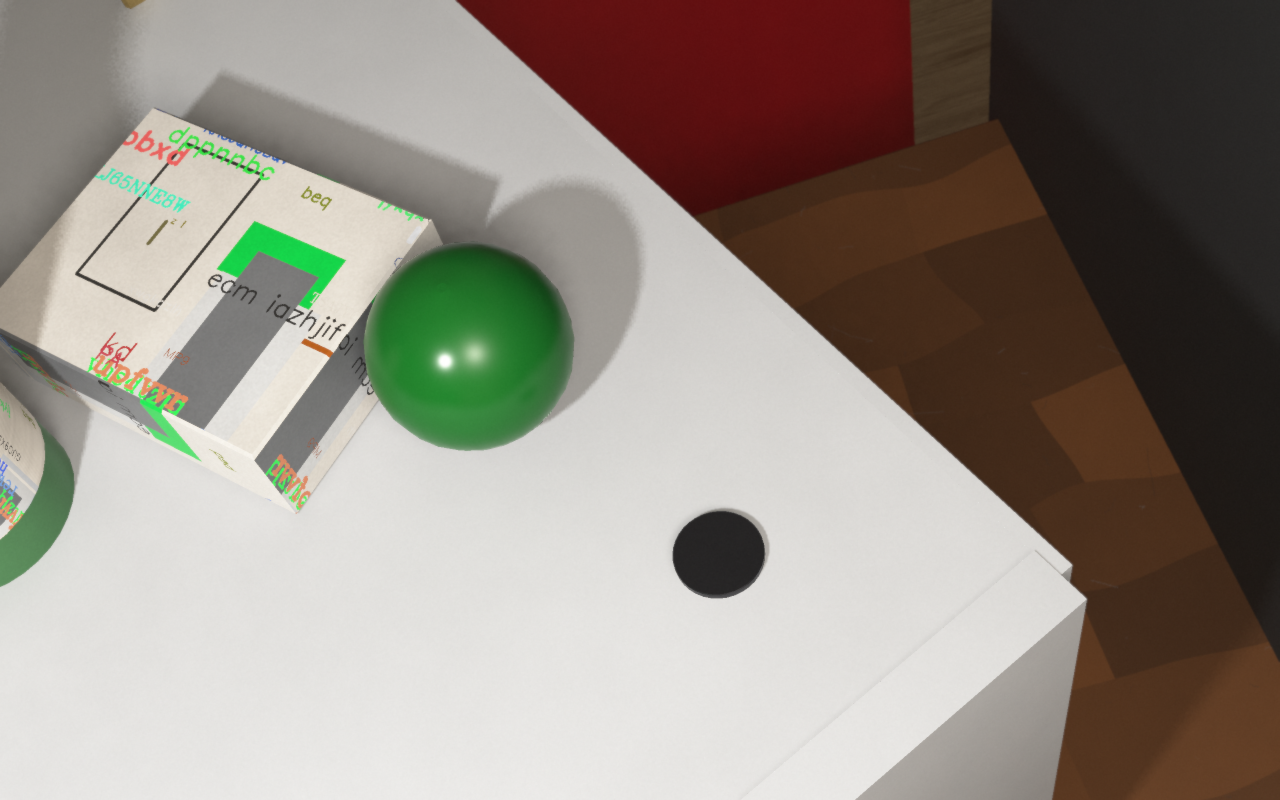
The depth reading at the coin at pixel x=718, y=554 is 13.7 inches.
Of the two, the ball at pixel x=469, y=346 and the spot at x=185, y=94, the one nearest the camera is the ball at pixel x=469, y=346.
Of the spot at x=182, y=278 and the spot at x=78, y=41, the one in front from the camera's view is the spot at x=182, y=278.
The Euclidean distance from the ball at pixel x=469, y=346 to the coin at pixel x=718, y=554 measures 2.7 inches.
